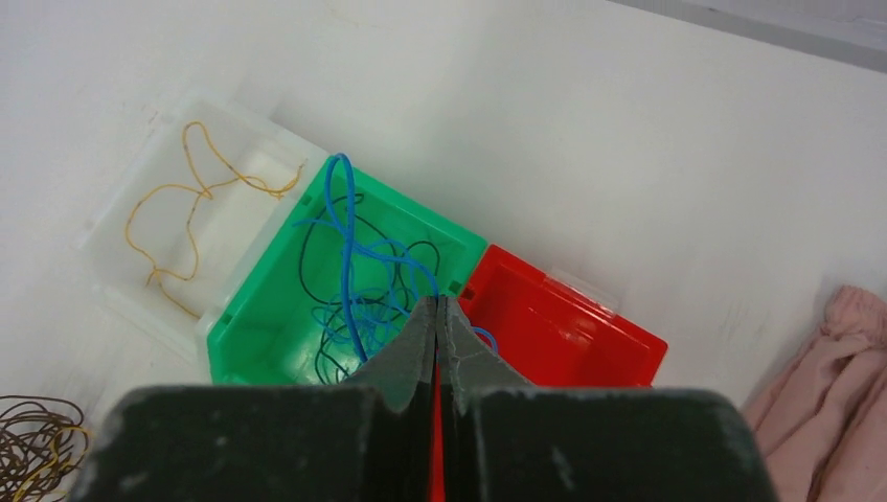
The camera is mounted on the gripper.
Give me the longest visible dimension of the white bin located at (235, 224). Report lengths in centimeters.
Maybe 17.5 centimeters.

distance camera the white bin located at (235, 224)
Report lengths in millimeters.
374 millimeters or so.

